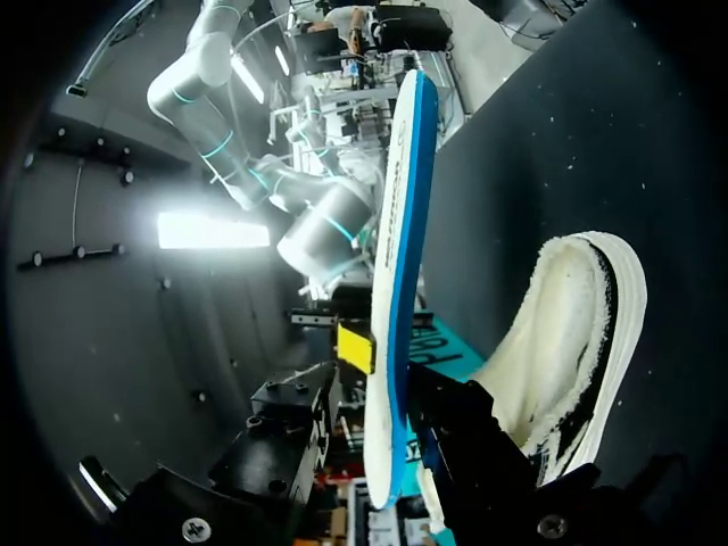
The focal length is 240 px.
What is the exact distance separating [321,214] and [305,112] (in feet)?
5.194

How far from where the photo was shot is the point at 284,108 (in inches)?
63.02

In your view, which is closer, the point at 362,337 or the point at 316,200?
the point at 362,337

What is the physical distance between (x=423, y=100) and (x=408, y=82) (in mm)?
27

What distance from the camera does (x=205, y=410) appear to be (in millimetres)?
2268

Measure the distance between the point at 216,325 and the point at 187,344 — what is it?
67.5 cm

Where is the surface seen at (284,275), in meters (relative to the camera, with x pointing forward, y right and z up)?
(5.321, -2.021, 0.104)

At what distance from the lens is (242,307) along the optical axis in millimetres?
3672

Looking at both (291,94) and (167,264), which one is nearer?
(167,264)

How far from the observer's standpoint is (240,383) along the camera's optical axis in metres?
3.203

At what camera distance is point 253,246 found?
111.67 inches

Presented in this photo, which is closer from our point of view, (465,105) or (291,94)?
(465,105)

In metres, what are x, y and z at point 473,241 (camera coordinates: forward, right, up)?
(0.327, 0.148, 0.056)

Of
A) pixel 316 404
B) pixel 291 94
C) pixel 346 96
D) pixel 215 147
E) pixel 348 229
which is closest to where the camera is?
pixel 316 404

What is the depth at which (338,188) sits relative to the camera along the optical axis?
367mm

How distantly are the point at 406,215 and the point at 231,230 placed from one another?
2745 millimetres

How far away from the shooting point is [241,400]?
10.142 ft

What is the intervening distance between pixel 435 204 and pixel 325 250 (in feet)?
0.846

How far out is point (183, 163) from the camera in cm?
209.2

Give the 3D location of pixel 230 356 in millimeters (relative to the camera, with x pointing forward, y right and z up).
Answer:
(3107, -2186, -1175)

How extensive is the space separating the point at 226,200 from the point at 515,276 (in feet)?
13.361

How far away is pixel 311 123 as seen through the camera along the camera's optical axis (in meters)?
1.150

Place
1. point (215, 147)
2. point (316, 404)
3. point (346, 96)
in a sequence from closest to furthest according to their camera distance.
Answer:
point (316, 404) < point (215, 147) < point (346, 96)
